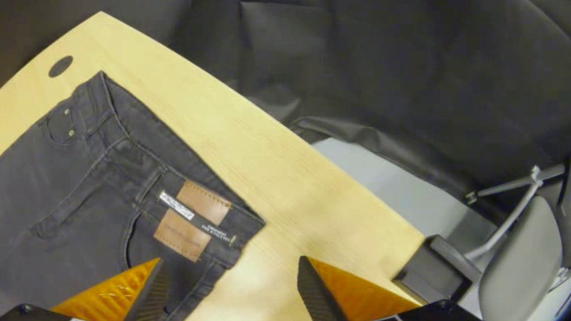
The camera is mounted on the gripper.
**Question:** what's the gap in depth from the waistband at pixel 163,181 to the spot at pixel 80,21
Answer in millimeters. Answer in JSON.
**Answer:** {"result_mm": 129}

**Question:** Please determine how far apart the wooden table at pixel 270,181 and the waistband at pixel 163,181 are. Answer in millimeters. Answer in JSON.
**Answer:** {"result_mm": 103}

**Question:** Along the optical axis, what's the offset from the wooden table at pixel 270,181 to the spot at pixel 83,11 in millimeters? Answer in JSON.
**Answer:** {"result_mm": 100}

**Question:** How far does the camera sit from the spot at pixel 322,42 in millimeters? Answer in JSON.
**Answer:** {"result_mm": 746}

**Question:** Depth to the spot at pixel 68,291, please. Answer in millimeters. Answer in JSON.
**Answer:** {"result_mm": 167}

**Question:** Given the spot at pixel 422,279 and the spot at pixel 313,18, return the one farther from the camera. Answer in JSON.
**Answer:** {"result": "spot at pixel 313,18"}

**Question:** What's the depth to the spot at pixel 217,8 in millimeters? Answer in JSON.
**Answer:** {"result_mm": 607}

**Question:** Straight-line distance, the spot at pixel 313,18 to the spot at pixel 422,279 in millimeters? Answer in JSON.
**Answer:** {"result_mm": 743}

